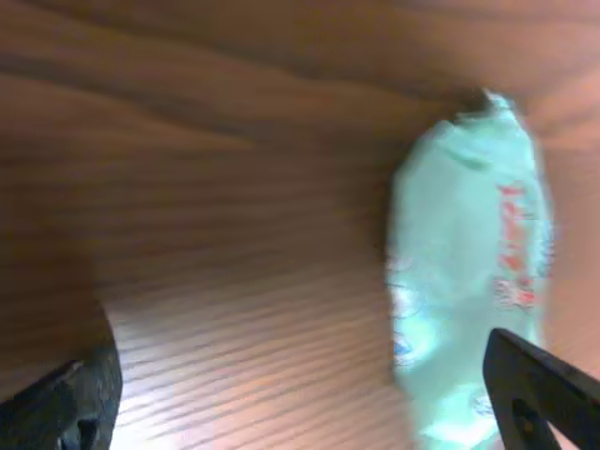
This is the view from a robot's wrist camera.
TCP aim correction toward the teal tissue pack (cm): right by 6.3; up by 1.1
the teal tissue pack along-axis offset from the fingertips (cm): 5.8
